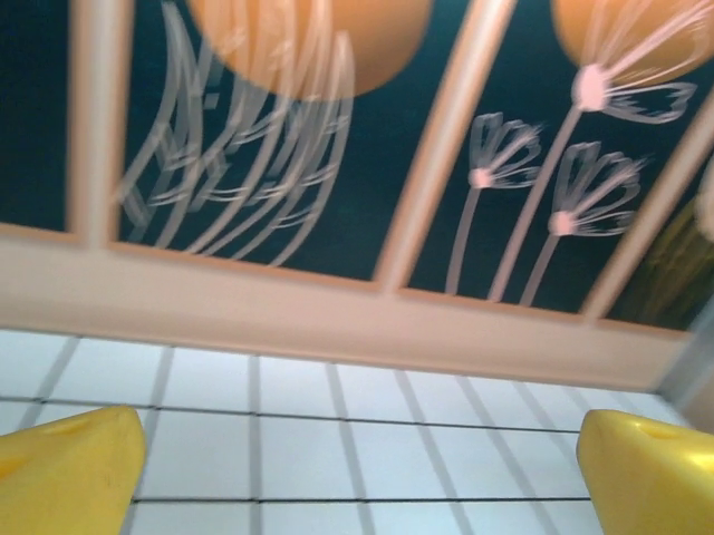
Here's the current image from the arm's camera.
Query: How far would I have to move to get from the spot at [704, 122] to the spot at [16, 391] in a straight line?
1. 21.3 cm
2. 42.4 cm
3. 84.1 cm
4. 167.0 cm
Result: 3
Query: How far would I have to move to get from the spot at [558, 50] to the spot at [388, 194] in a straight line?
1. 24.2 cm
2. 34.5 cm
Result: 1
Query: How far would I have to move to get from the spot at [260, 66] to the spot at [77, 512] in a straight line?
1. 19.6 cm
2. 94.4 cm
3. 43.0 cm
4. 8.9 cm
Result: 3
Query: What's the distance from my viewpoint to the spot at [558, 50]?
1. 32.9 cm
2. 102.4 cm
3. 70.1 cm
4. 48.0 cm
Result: 4
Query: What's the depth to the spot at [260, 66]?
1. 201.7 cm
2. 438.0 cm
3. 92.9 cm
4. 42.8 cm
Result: 4
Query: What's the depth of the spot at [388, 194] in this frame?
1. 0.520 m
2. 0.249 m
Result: 1
